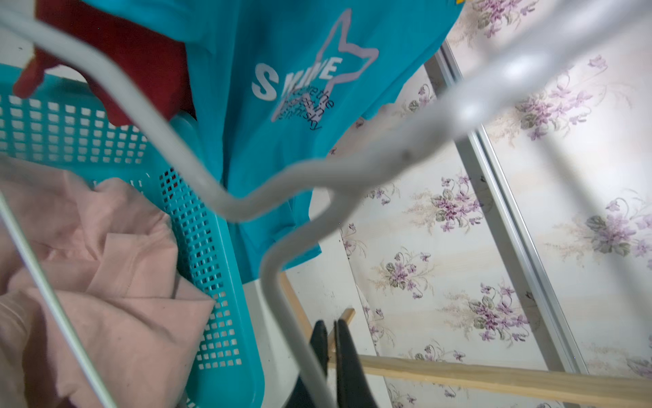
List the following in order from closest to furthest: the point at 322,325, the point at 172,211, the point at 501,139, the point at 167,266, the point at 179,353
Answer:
1. the point at 322,325
2. the point at 179,353
3. the point at 167,266
4. the point at 172,211
5. the point at 501,139

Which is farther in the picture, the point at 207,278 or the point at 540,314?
the point at 540,314

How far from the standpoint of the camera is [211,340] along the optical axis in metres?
0.284

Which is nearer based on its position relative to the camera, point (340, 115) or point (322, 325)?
point (322, 325)

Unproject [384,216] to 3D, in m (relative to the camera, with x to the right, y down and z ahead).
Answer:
(0.149, 0.035, 0.607)

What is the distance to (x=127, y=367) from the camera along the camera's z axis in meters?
0.188

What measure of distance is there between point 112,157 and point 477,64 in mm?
647

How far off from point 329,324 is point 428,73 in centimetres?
57.4

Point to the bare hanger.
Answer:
(310, 169)

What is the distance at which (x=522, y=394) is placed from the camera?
0.844ft

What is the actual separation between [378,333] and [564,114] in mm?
607

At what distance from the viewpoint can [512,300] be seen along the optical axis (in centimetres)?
46.6

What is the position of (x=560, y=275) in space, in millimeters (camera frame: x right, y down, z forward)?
(430, 127, 423)

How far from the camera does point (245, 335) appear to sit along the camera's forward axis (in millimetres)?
262

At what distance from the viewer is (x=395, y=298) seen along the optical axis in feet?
1.980

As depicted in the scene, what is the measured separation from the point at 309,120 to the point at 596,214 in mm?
515

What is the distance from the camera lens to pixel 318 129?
1.307ft

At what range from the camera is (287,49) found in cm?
21.5
